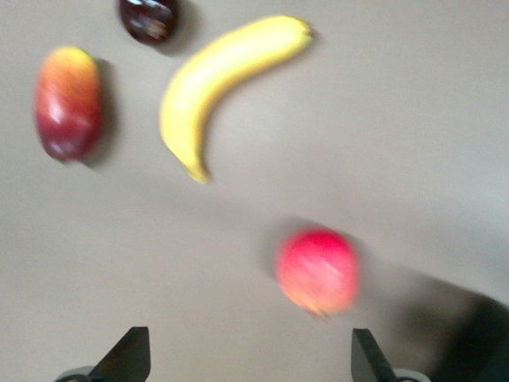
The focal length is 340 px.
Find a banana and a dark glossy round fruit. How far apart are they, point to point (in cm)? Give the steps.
Banana: pixel (244, 52), depth ≈ 32.2 cm
Dark glossy round fruit: pixel (150, 19), depth ≈ 32.6 cm
Difference in the image plane ≈ 9.7 cm
Depth difference = 32.6 - 32.2 = 0.4 cm
Total distance = √(difference in the image plane² + depth difference²) = √(9.7² + 0.4²) = 9.7 cm
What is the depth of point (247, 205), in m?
0.380
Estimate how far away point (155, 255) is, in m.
0.414
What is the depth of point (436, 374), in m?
0.346
